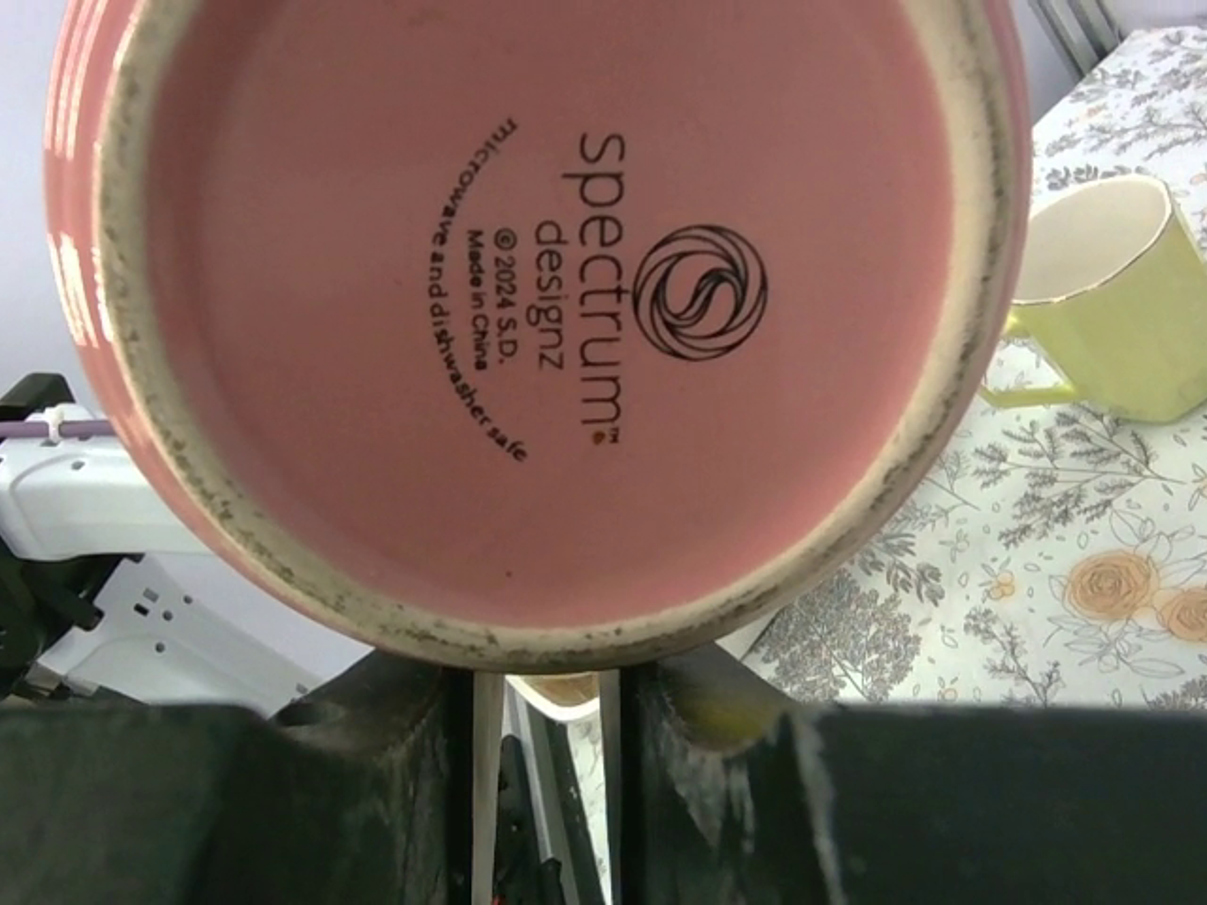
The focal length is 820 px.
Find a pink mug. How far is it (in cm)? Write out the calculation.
Pixel: (536, 272)
Opposite edges: (74, 336), (996, 336)
Size in the image = 996 − 74 = 922 px
Actual size ≈ 8.2 cm
Depth = focal length × actual size / size in the image = 820 × 8.2 / 922 = 7.3 cm
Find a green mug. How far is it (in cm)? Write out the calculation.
Pixel: (1119, 306)
Opposite edges: (1103, 407), (1126, 177)
Size in the image = √((1126 − 1103)² + (407 − 177)²) = 231 px
Actual size ≈ 11.4 cm
Depth = focal length × actual size / size in the image = 820 × 11.4 / 231 = 40.5 cm
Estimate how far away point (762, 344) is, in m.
0.074
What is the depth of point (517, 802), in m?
0.616
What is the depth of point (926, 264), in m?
0.072
